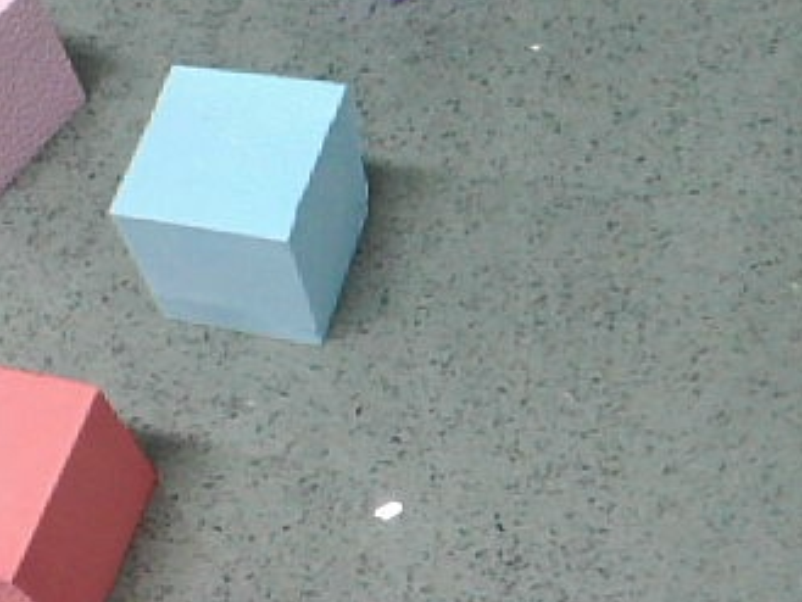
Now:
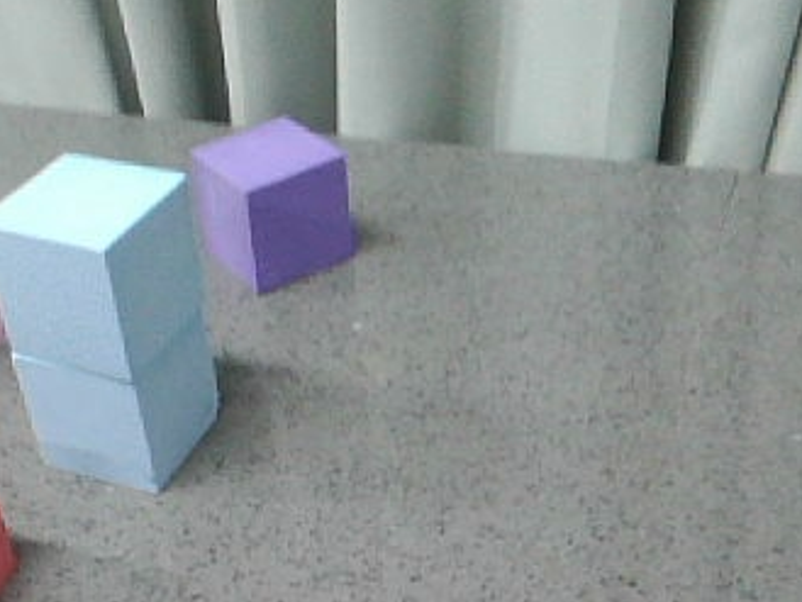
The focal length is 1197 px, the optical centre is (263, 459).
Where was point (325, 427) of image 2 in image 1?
[516, 228]
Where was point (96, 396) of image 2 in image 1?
[225, 255]
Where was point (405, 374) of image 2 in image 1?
[615, 127]
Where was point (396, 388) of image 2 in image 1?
[604, 153]
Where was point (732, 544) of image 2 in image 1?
out of view
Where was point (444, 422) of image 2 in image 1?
[679, 207]
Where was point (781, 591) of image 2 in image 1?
out of view
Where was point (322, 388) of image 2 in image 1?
[504, 161]
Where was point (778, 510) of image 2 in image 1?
out of view
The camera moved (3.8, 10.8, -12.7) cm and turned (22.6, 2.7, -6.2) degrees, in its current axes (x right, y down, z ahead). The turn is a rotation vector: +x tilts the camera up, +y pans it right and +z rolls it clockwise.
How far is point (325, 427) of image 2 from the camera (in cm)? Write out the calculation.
Same point in image 1: (516, 228)
Lens distortion: small
With the camera's turn undone = (516, 228) rotated by (-22.6, -2.7, 6.2) degrees = (456, 731)
Disparity in y = 731 - 427 = 304 px
Pixels from centre = 731 - 459 = 272 px
Depth = (focal length * move down - pixels from centre * move ahead) / disparity = (1197 * 10.8 - 272 * (-12.7)) / 304 = (12927.6 - (-3454.4)) / 304 = 16382 / 304 = 53.9 cm
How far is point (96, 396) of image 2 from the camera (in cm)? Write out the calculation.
Same point in image 1: (225, 255)
Lens distortion: small
With the camera's turn undone = (225, 255) rotated by (-22.6, -2.7, 6.2) degrees = (164, 727)
Disparity in y = 727 - 396 = 331 px
Pixels from centre = 727 - 459 = 268 px
Depth = (focal length * move down - pixels from centre * move ahead) / disparity = (1197 * 10.8 - 268 * (-12.7)) / 331 = (12927.6 - (-3403.6)) / 331 = 16331.2 / 331 = 49.3 cm
